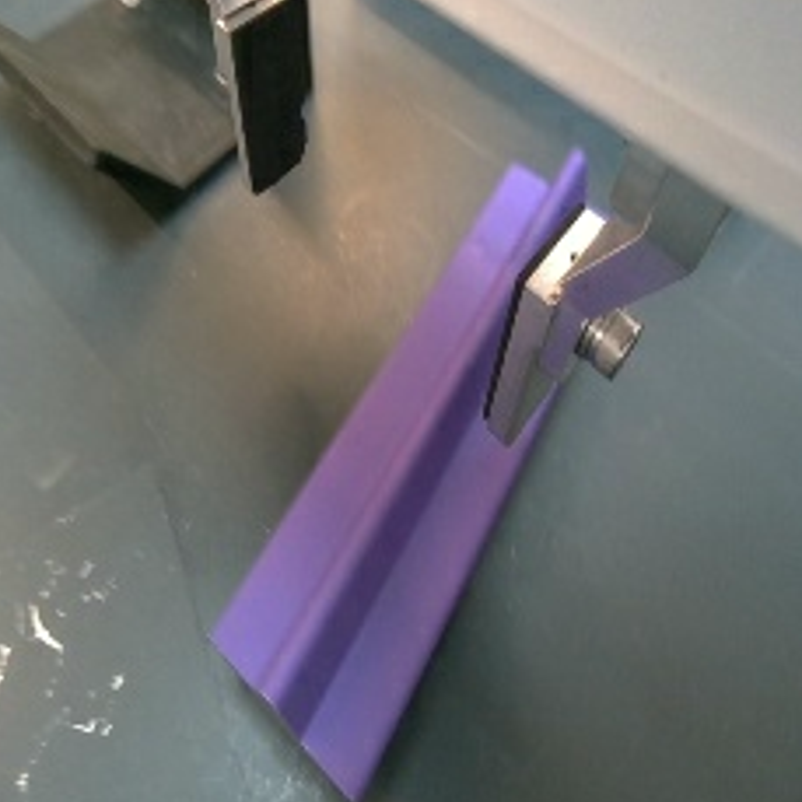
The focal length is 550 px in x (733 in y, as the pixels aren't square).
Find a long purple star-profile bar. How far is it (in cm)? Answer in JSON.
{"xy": [341, 614], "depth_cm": 11.8}
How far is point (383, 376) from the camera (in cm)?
15.5
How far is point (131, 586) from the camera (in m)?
0.158
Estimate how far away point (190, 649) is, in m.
0.150
